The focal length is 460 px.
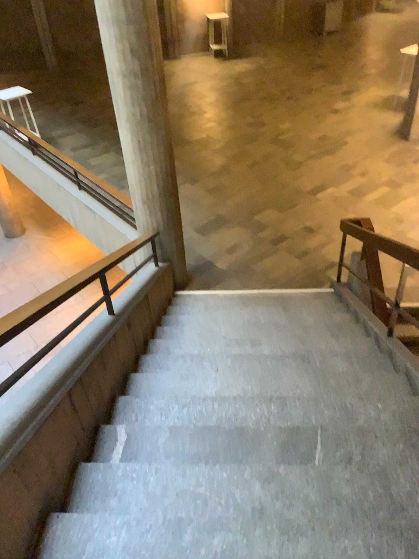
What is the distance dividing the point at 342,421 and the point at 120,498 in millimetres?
1287

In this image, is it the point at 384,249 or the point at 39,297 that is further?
the point at 384,249

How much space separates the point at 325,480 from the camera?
2.12 m

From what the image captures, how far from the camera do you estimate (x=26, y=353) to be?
83.3 inches

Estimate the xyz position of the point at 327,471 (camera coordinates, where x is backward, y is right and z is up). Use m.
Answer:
(-2.18, 0.56, -0.93)

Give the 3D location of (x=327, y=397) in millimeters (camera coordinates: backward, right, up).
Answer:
(-2885, 740, -771)

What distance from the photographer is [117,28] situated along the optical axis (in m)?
4.00

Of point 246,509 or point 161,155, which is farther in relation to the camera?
point 161,155

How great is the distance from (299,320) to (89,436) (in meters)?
2.45

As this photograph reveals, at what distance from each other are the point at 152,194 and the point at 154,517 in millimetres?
3560

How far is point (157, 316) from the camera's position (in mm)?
4551

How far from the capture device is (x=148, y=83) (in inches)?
172

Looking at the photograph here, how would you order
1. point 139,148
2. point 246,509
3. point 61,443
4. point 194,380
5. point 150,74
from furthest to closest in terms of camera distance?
point 139,148 > point 150,74 > point 194,380 > point 61,443 > point 246,509

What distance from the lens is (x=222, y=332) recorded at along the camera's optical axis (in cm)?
418

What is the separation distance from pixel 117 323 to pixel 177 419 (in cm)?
81

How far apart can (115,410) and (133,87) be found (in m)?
3.02

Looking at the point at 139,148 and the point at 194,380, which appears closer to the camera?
the point at 194,380

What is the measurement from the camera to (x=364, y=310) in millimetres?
4508

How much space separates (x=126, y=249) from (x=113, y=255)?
22 cm

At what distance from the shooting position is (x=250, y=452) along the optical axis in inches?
92.5

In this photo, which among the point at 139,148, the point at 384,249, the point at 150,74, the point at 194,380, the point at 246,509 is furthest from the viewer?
the point at 139,148

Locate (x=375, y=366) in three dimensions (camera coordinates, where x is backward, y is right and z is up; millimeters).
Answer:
(-3328, 1199, -670)

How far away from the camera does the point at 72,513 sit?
195 cm
